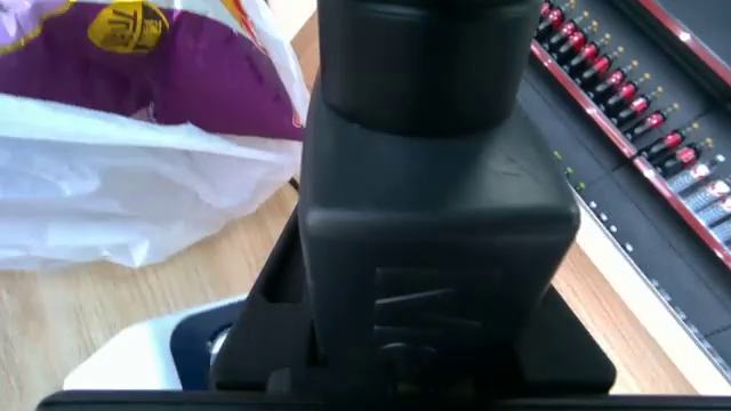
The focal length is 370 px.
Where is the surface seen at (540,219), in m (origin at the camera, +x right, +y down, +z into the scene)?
(0.024, 0.002, 0.050)

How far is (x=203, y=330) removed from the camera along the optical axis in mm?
146

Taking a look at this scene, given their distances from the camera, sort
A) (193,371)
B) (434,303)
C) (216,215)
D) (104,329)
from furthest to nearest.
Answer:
(216,215), (104,329), (193,371), (434,303)

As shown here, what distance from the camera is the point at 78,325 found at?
16.8 centimetres

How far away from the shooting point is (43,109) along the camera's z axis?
138 mm

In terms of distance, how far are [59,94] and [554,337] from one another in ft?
0.722

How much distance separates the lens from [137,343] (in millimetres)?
129

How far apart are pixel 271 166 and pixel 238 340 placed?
184 millimetres

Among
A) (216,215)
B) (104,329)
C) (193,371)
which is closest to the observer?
(193,371)

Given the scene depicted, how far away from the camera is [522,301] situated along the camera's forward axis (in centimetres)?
6.1

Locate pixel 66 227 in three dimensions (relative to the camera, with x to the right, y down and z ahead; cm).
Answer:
(-13.6, 1.1, 17.2)

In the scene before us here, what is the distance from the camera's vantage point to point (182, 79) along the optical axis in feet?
0.732

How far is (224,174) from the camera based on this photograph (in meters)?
0.216

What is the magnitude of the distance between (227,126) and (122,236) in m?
0.101

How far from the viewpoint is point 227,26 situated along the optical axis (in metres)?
0.211

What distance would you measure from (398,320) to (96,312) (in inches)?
6.93

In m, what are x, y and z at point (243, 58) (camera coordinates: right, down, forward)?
(-0.072, -0.088, 0.228)

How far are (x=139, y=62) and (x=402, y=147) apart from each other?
0.206 metres

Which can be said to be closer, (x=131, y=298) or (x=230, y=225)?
(x=131, y=298)

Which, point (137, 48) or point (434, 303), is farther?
point (137, 48)

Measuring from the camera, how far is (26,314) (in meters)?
0.158

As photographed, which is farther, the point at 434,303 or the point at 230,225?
the point at 230,225
